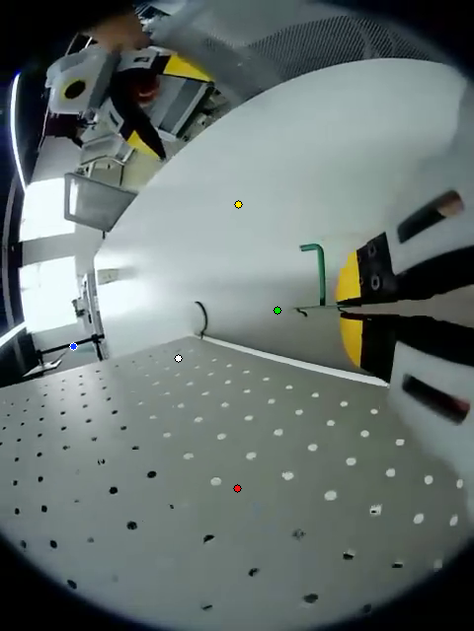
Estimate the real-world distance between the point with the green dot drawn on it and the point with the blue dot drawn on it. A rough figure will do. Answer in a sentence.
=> A straight line from the point with the green dot drawn on it to the point with the blue dot drawn on it would be 2054 mm long.
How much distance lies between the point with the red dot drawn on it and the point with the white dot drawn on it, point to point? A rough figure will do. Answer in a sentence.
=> Going straight from the point with the red dot drawn on it to the point with the white dot drawn on it covers 197 mm.
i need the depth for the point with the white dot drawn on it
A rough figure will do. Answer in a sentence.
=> The point with the white dot drawn on it has a depth from the camera of 255 mm.
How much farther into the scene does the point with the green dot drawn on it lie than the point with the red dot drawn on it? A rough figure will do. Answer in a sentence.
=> Compared with the point with the red dot drawn on it, the point with the green dot drawn on it is farther from the lens by 151 mm.
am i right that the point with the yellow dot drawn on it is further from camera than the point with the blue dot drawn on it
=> No.
